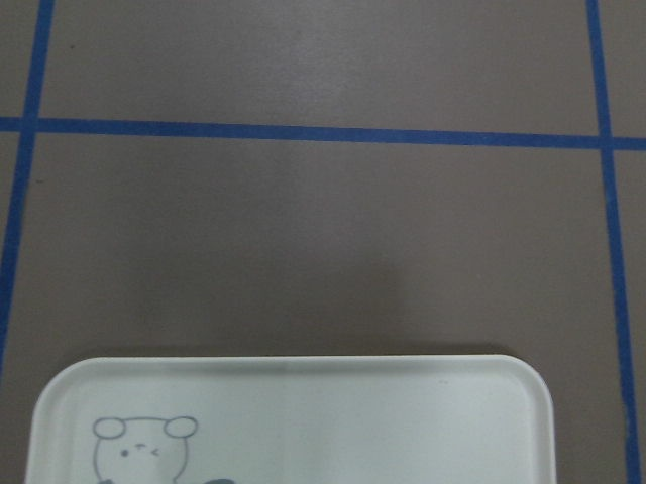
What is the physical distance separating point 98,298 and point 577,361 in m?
0.317

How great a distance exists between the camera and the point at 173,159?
1.021ft

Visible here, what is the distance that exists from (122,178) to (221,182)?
2.52 inches

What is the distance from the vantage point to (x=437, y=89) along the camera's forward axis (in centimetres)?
33.7

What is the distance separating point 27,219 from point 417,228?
0.254m

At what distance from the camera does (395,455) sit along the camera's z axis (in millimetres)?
291

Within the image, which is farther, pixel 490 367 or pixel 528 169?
pixel 528 169

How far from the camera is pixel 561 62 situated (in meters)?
0.350

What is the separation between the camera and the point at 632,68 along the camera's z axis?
35.5 centimetres

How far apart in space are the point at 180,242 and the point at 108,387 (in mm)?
97

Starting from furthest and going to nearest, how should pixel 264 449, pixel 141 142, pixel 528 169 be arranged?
pixel 528 169 > pixel 141 142 > pixel 264 449

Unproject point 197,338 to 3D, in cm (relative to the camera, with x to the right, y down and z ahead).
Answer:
(-7.9, 6.2, 29.4)

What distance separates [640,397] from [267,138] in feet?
1.012

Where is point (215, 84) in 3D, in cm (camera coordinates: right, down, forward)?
(-7.5, -10.8, 32.3)

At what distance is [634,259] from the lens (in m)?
0.330

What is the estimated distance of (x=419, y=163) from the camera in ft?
1.072

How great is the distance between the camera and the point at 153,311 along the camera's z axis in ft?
0.965

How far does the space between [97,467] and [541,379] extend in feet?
0.910

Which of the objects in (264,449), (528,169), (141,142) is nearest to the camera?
(264,449)

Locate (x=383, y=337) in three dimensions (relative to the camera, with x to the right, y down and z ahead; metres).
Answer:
(0.039, 0.064, 0.305)

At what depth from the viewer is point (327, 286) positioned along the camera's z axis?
307 millimetres

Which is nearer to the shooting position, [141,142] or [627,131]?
[141,142]

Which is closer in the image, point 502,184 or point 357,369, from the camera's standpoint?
point 357,369
